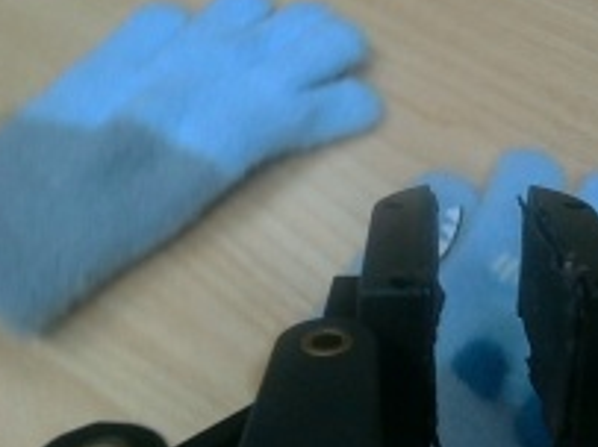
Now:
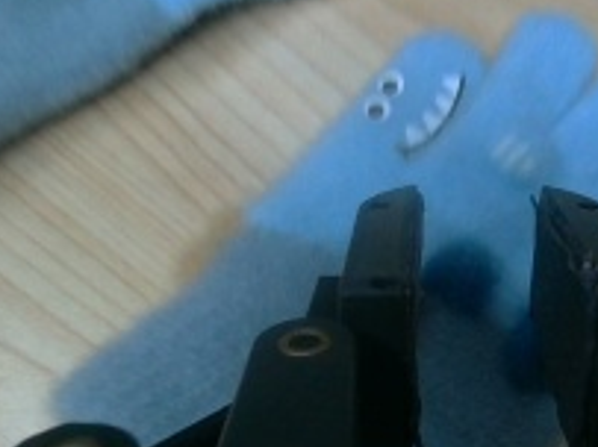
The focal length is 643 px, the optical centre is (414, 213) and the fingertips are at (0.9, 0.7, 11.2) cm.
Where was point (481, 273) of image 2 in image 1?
[496, 366]
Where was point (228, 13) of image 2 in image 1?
[268, 166]
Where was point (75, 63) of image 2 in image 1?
[153, 218]
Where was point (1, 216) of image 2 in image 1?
[100, 347]
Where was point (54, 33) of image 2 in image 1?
[135, 196]
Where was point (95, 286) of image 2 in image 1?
[184, 402]
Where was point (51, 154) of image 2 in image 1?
[136, 292]
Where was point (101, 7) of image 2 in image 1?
[170, 170]
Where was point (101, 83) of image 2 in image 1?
[174, 233]
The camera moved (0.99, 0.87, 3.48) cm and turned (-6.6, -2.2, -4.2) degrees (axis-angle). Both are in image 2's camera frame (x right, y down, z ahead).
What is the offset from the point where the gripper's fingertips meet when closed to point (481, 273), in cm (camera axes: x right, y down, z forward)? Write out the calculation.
In image 1: (496, 366)
Lens distortion: small
Corrected for the turn = (496, 366) rotated by (6.6, 2.2, 4.2) degrees = (511, 296)
Parallax in x = 511 - 481 = 30 px
Pixels from centre = 511 - 414 = 97 px
Depth = (focal length × move right - pixels from centre × move ahead) / parallax = (643 × 0.99 - 97 × 3.48) / 30 = (636.57 - 337.56) / 30 = 299.01 / 30 = 10.0 cm
Right of the camera = (x - centre x) × depth / focal length = (481 - 414) × 10.0 / 643 = 1.0 cm
Down from the camera = (y - centre y) × depth / focal length = (273 - 213) × 10.0 / 643 = 0.9 cm
Offset = (right, down, depth) - fingertips = (1.0, 0.9, 10.0) - (0.9, 0.7, 11.2) = (0.1, 0.2, -1.2) cm
Between the fingers? yes
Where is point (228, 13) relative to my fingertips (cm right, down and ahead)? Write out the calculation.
In image 1: (268, 166)
Lens distortion: small
Corrected for the turn = (268, 166) rotated by (6.6, 2.2, 4.2) degrees = (298, 81)
Parallax in x = 298 - 228 = 70 px
Pixels from centre = 298 - 414 = -116 px
Depth = (focal length × move right - pixels from centre × move ahead) / parallax = (643 × 0.99 - (-116) × 3.48) / 70 = (636.57 - (-403.68)) / 70 = 1040.25 / 70 = 14.9 cm
Right of the camera = (x - centre x) × depth / focal length = (228 - 414) × 14.9 / 643 = -4.3 cm
Down from the camera = (y - centre y) × depth / focal length = (13 - 213) × 14.9 / 643 = -4.6 cm
Offset = (right, down, depth) - fingertips = (-4.3, -4.6, 14.9) - (0.9, 0.7, 11.2) = (-5.2, -5.3, 3.7) cm
Between the fingers? no
